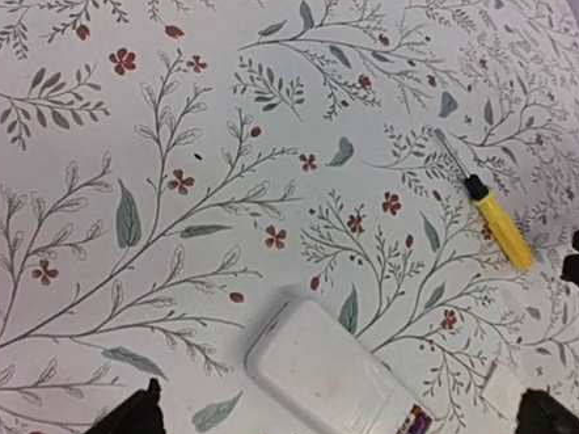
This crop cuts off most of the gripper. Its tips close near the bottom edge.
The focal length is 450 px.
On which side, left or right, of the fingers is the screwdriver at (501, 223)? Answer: right
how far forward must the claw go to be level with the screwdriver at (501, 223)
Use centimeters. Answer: ~24.6 cm
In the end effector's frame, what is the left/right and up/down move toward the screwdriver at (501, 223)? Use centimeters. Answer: 13.3 cm to the right; 8.7 cm down
